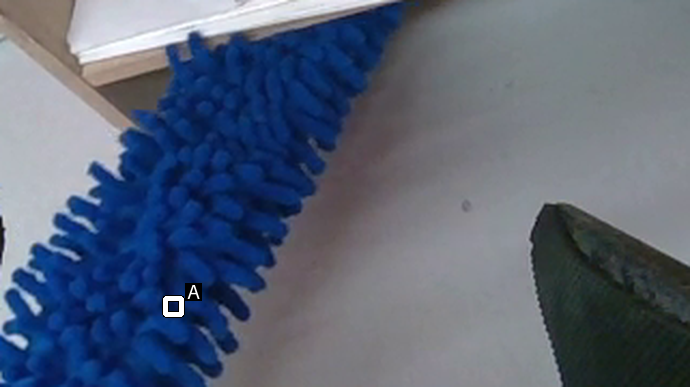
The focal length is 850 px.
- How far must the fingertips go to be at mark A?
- Roughly 6.9 in
